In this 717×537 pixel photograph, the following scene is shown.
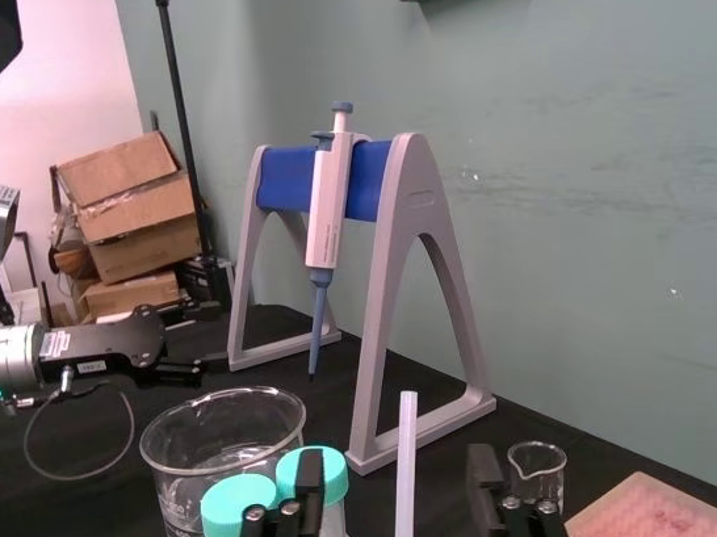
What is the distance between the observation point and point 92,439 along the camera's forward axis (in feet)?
1.729

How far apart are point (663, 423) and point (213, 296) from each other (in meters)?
1.074

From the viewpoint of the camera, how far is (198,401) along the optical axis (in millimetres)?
339

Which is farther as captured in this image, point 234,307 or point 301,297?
point 301,297

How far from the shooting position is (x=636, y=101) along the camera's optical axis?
620 mm

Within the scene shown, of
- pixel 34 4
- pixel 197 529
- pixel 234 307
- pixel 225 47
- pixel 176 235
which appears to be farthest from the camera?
pixel 34 4

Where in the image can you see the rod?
(401, 477)

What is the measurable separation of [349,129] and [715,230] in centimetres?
71.8

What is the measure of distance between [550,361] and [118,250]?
1.497 metres

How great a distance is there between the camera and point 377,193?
44.3 cm

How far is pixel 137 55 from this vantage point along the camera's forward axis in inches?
92.63

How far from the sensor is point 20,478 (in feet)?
1.544

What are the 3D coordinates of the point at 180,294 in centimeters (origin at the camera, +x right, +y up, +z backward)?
(-64.6, -9.7, -188.2)

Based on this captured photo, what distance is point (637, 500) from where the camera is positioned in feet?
0.980

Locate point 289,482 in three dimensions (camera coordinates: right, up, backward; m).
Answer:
(-0.032, -0.098, -0.233)

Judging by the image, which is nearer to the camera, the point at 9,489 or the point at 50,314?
the point at 9,489

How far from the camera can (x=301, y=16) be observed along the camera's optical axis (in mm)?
1163

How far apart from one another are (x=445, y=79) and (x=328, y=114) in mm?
365
